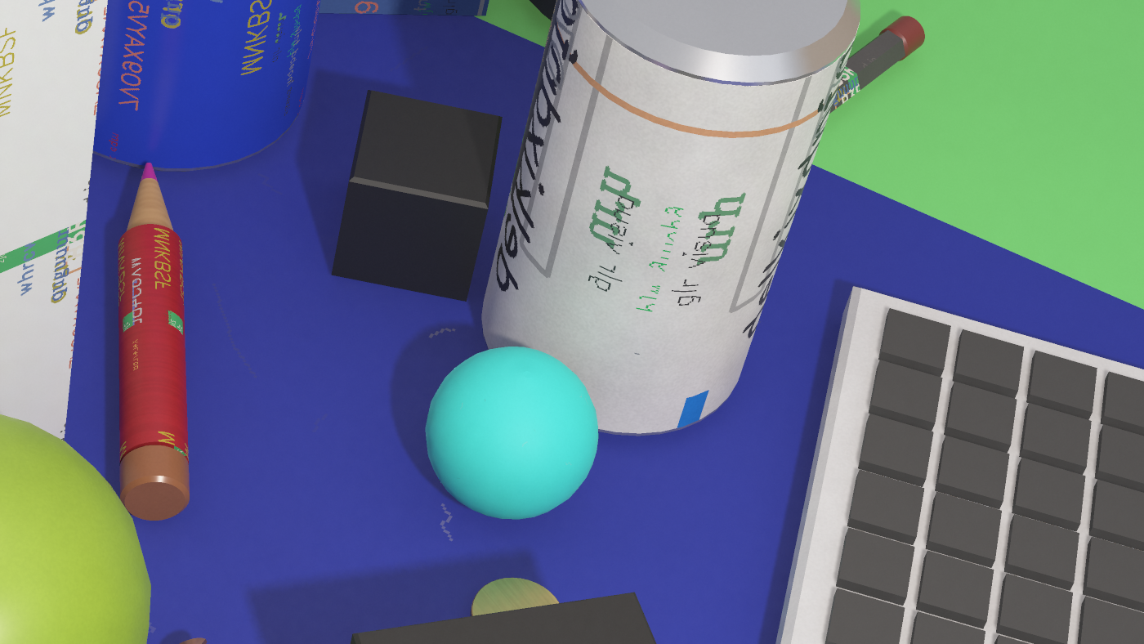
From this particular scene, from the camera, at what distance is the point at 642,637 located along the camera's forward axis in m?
0.582

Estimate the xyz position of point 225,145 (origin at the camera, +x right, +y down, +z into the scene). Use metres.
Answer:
(-0.087, -0.045, 0.724)

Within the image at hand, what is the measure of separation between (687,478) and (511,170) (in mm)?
109

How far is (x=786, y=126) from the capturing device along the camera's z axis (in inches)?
24.70

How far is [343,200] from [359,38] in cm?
6.4

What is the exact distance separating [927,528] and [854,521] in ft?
0.062

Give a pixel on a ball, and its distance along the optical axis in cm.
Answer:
[511,432], 64.3 cm

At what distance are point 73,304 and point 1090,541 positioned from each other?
24.4 centimetres

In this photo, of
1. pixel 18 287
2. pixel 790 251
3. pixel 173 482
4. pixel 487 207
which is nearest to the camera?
pixel 18 287

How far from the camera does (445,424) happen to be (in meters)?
0.650

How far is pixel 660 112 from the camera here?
24.38 inches

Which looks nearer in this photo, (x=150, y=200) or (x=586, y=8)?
(x=586, y=8)

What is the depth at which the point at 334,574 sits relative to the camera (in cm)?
65.0

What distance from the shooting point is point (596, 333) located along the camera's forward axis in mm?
668

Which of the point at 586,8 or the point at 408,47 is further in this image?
the point at 408,47

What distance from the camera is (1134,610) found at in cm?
66.6

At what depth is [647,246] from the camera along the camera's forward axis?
64.6 cm

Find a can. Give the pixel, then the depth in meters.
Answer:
[661,193], 0.634 meters

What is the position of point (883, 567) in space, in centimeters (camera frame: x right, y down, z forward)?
(7.1, 5.6, 66.0)
